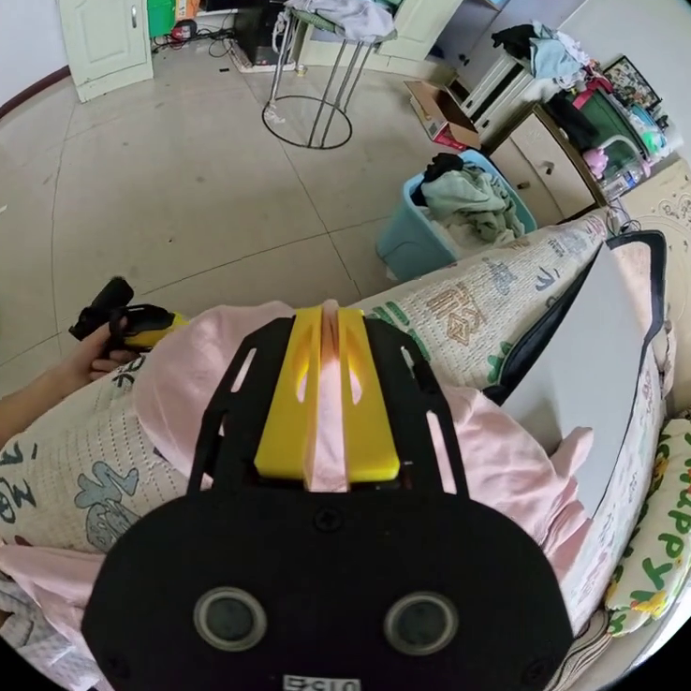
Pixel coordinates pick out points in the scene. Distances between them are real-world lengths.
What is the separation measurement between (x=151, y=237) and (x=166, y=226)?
0.060m

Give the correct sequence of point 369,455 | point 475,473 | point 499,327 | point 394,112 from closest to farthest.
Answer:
point 369,455 < point 475,473 < point 499,327 < point 394,112

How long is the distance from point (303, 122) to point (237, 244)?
691mm

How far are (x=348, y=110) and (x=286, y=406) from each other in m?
1.463

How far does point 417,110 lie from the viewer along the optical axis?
1113 mm

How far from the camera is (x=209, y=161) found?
28.14 inches

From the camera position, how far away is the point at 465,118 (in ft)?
3.288

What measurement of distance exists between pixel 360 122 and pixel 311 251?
0.803 meters

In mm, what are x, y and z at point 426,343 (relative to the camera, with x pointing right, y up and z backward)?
(98, 2, -310)

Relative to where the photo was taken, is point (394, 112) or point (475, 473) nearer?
point (475, 473)

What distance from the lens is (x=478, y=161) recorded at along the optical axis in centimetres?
72.1

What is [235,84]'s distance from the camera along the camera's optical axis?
0.779 m

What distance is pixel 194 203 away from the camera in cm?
68.6

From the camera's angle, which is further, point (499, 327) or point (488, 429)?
point (499, 327)

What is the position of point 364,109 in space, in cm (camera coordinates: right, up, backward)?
(11.6, 119.8, -99.3)

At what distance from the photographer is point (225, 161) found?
0.735 metres

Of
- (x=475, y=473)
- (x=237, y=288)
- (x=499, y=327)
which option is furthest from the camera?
(x=237, y=288)

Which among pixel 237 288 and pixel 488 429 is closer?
pixel 488 429

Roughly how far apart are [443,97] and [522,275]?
4.882 feet

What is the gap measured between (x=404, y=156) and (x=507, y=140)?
0.573m

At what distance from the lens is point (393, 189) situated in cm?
95.5

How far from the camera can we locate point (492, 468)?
22.8 centimetres

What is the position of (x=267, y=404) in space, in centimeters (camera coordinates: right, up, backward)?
(-2.3, -1.8, -7.6)
